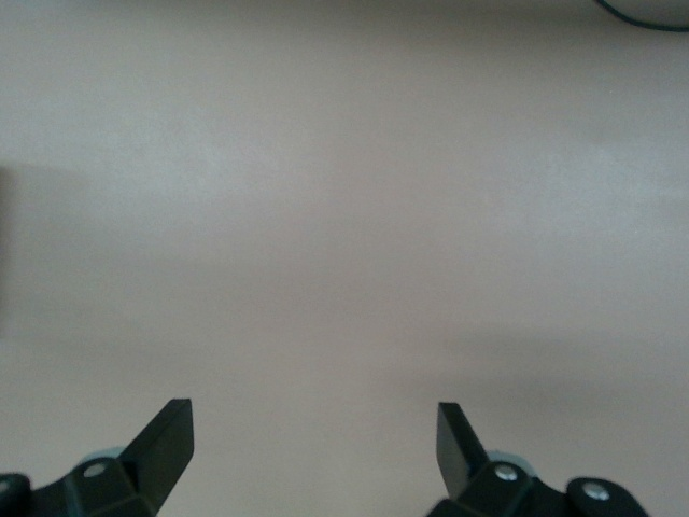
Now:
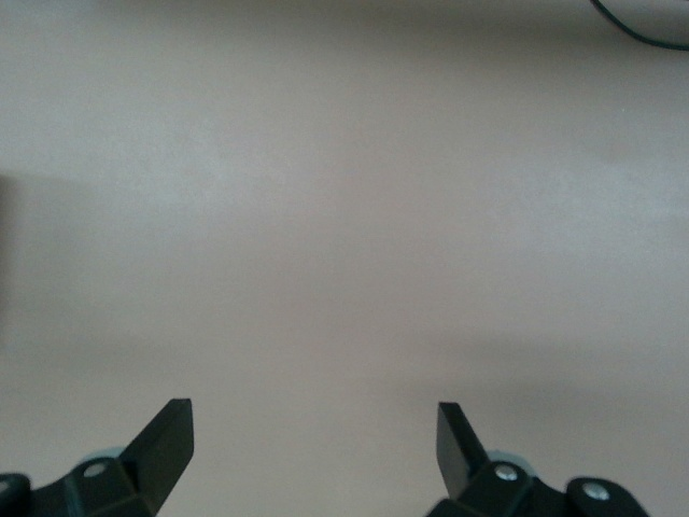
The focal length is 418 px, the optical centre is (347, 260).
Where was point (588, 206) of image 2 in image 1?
[577, 187]
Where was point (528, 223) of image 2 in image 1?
[517, 205]
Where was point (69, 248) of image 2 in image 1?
[66, 237]
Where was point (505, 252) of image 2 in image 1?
[495, 234]
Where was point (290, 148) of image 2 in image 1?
[282, 134]
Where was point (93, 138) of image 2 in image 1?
[87, 127]
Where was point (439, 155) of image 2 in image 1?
[430, 139]
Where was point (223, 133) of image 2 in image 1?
[215, 120]
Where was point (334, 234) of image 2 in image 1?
[327, 219]
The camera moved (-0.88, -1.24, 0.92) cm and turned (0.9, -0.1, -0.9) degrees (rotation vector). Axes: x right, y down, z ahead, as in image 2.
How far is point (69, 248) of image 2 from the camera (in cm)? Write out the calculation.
Same point in image 1: (66, 237)
Lens distortion: small
Without the rotation = (66, 237) rotated by (-0.9, 0.1, 0.9) degrees = (68, 239)
Parallax in y = 239 - 248 = -9 px, too small to triangulate
Depth: about 57.5 cm
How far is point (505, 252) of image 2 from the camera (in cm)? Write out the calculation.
Same point in image 1: (495, 234)
Lens distortion: small
Without the rotation = (495, 234) rotated by (-0.9, 0.1, 0.9) degrees = (496, 243)
Parallax in x = 496 - 505 = -9 px, too small to triangulate
Depth: about 56.8 cm
